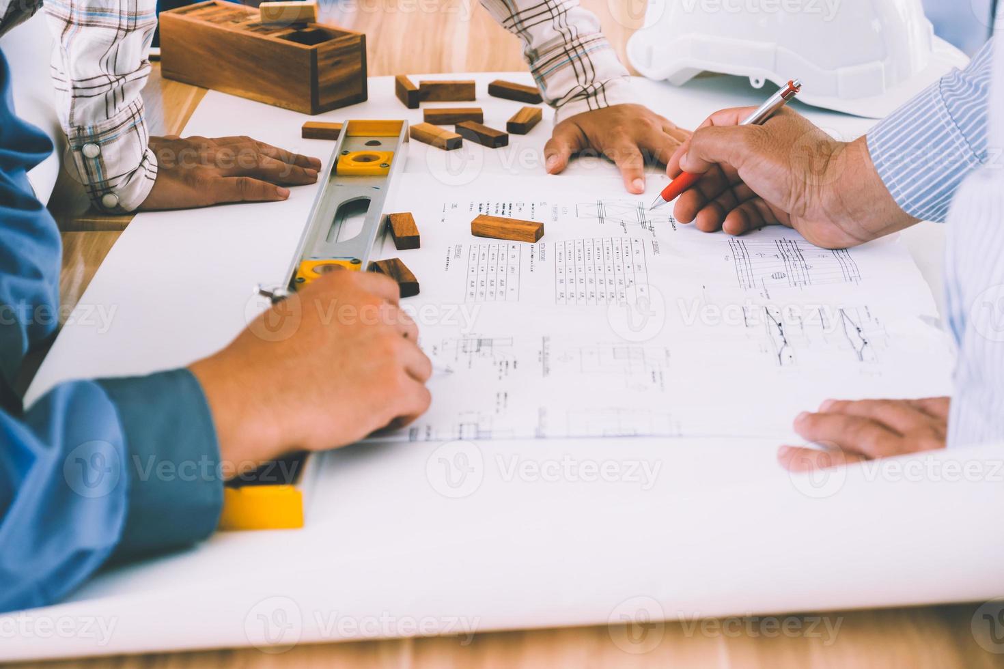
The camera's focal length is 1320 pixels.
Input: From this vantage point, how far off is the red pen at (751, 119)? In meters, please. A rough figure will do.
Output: ~1.04 meters
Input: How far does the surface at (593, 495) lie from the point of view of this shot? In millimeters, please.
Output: ~755 millimeters
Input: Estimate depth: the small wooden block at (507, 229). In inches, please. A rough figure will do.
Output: ~38 inches
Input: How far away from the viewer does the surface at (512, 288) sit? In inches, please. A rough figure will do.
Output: ~36 inches
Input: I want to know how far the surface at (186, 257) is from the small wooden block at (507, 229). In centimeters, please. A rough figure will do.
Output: ~24 centimeters
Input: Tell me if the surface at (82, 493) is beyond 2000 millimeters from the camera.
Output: no
